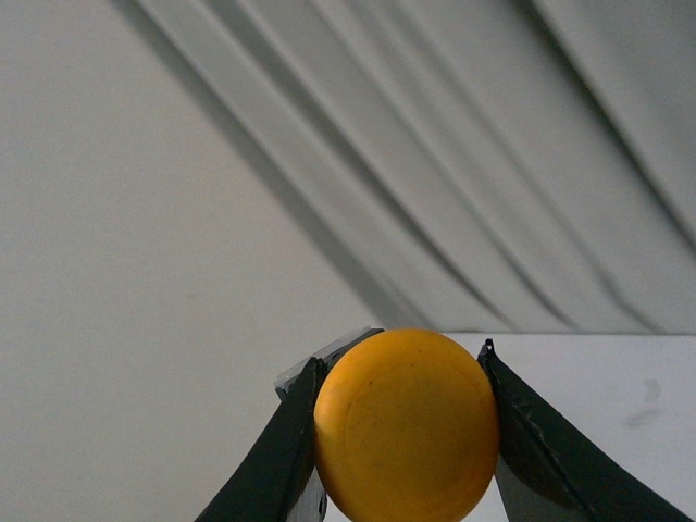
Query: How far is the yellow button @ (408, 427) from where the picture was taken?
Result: 7.8 centimetres.
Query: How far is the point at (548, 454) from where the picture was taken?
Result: 6.8 centimetres.
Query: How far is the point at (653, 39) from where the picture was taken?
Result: 31.2 centimetres.
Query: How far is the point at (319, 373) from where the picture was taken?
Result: 9.2 centimetres.
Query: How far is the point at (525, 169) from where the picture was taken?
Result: 47.3 centimetres.
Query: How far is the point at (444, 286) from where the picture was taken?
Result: 80.4 centimetres.
